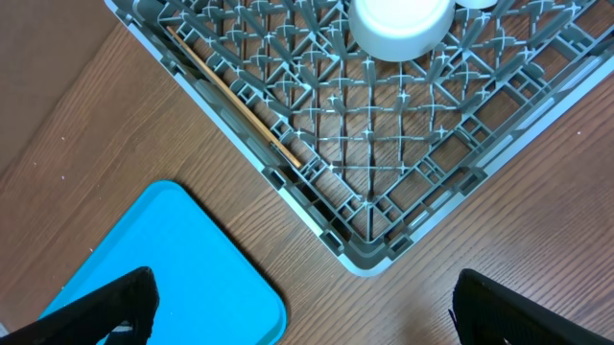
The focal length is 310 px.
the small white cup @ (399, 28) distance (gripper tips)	0.30 m
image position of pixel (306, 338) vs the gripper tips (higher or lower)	lower
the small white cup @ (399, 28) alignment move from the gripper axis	0.09 m right; 0.07 m up
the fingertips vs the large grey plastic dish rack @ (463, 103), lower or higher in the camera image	lower
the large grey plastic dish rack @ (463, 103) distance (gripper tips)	0.35 m
